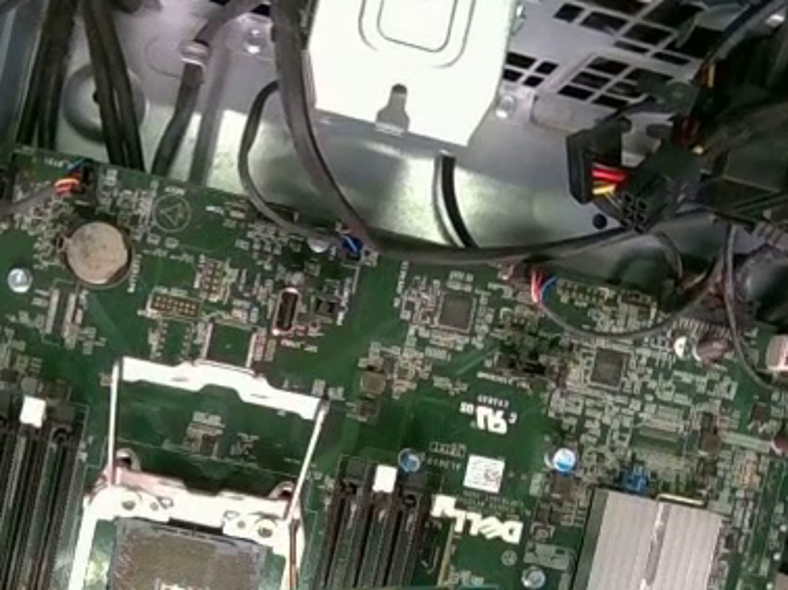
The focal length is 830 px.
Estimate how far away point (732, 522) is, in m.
0.301
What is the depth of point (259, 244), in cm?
28.1
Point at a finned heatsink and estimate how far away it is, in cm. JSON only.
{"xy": [651, 559], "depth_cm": 28.8}
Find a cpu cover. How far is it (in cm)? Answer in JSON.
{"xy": [226, 380], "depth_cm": 28.1}
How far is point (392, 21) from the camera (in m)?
0.199
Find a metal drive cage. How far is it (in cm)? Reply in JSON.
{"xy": [405, 1], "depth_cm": 20.0}
